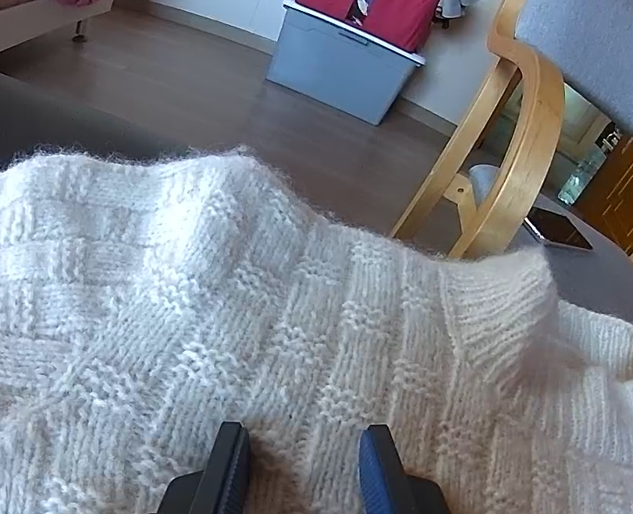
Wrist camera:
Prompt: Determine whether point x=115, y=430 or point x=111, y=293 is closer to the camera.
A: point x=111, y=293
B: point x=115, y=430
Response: B: point x=115, y=430

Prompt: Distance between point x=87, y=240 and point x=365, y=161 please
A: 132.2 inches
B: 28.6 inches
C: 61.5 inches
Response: C: 61.5 inches

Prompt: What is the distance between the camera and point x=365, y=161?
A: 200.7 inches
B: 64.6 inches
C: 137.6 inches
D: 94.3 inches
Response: B: 64.6 inches

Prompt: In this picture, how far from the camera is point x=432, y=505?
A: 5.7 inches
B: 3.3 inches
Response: B: 3.3 inches

